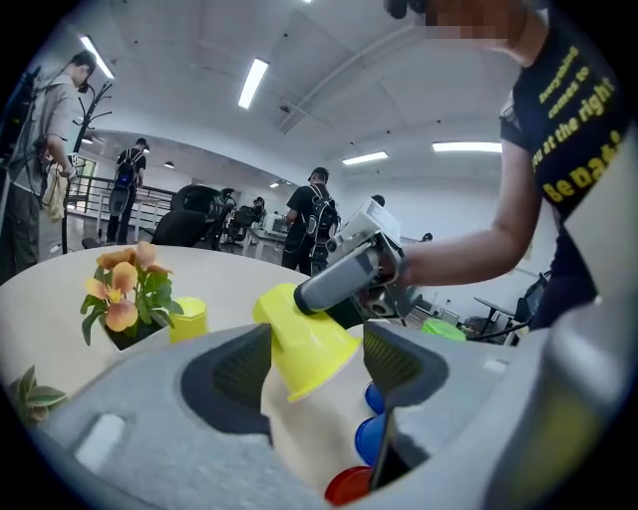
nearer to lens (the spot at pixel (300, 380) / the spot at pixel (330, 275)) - the spot at pixel (300, 380)
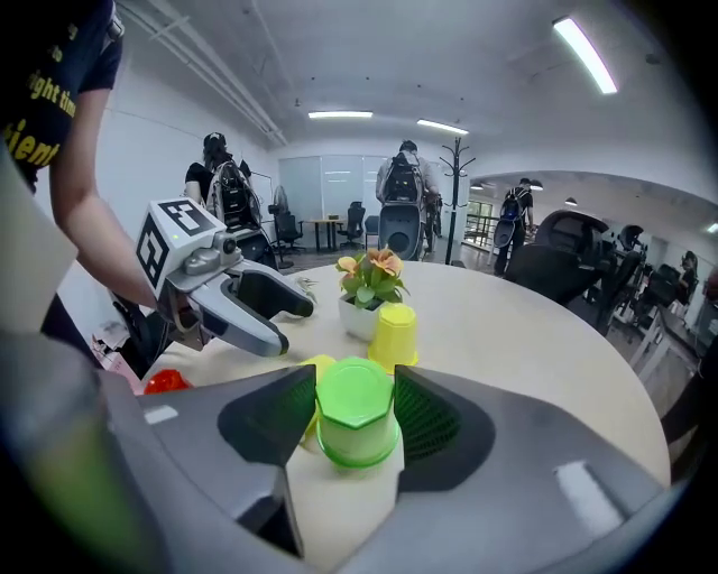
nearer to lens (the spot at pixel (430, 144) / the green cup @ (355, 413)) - the green cup @ (355, 413)
